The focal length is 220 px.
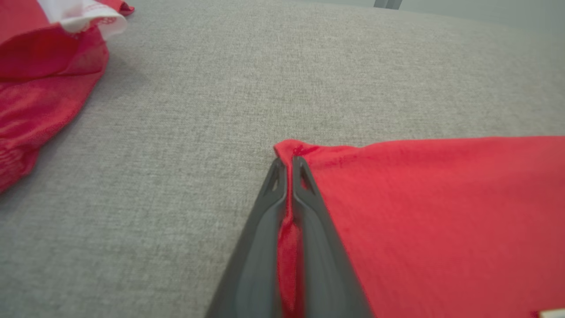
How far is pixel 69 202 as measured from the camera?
82 millimetres

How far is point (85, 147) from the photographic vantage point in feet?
0.317

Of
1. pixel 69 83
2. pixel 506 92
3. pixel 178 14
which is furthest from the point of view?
pixel 178 14

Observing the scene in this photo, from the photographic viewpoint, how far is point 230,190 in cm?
8.9

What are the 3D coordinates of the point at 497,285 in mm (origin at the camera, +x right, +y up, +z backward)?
(79, -49, -74)

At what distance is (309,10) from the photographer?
192 mm

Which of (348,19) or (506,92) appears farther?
(348,19)

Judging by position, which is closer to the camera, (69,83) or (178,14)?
(69,83)

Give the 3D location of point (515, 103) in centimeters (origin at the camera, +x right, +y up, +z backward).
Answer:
(14.8, 3.1, -13.0)

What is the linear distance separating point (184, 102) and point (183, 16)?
109 millimetres

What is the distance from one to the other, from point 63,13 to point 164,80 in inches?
2.28

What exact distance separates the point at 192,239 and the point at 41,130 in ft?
0.278

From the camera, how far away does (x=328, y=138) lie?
106mm

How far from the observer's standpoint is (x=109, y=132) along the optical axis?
102 millimetres

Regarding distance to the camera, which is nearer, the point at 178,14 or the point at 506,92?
the point at 506,92

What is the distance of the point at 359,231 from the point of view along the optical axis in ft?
0.271

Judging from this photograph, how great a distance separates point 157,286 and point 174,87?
0.099 meters

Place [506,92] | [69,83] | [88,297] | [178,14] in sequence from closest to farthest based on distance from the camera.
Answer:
1. [88,297]
2. [69,83]
3. [506,92]
4. [178,14]

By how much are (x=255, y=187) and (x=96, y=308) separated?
0.065 metres

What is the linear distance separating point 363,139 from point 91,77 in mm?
152

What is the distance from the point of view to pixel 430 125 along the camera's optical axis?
0.115 metres

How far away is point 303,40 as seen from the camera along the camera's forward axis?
15.9cm

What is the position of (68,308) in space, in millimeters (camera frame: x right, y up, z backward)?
(-69, -51, -64)
